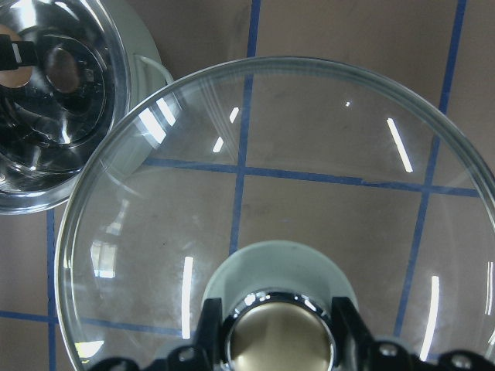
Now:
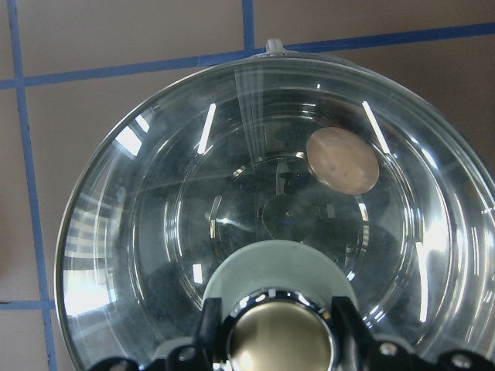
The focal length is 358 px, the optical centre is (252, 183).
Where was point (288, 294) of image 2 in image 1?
moved
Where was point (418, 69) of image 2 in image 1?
out of view
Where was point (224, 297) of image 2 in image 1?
moved
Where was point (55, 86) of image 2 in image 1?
out of view
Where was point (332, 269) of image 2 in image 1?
moved
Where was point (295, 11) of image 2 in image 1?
out of view
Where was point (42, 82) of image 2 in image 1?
out of view
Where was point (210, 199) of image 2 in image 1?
out of view
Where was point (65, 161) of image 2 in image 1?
out of view
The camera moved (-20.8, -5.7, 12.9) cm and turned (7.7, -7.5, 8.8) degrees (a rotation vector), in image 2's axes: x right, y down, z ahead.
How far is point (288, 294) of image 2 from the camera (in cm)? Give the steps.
Same point in image 1: it moved, so can't triangulate
Estimated depth: about 13.9 cm
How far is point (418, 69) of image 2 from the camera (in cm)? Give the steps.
Same point in image 1: out of view, so can't triangulate
Estimated depth: about 31.9 cm
